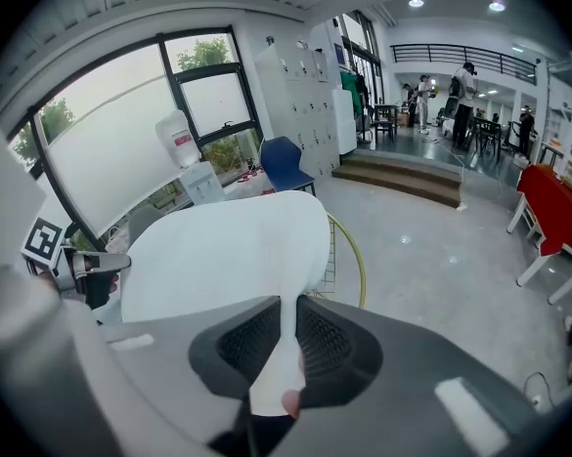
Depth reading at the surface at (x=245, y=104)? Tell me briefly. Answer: Maybe 1.62 metres.
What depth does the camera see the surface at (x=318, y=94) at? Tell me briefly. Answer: The depth is 1.43 metres.
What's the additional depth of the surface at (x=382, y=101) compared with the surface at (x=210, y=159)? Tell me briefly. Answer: Around 1.49 metres, I think.
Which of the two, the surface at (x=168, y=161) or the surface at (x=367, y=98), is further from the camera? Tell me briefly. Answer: the surface at (x=367, y=98)
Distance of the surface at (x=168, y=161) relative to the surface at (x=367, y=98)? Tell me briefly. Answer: roughly 3.47 metres
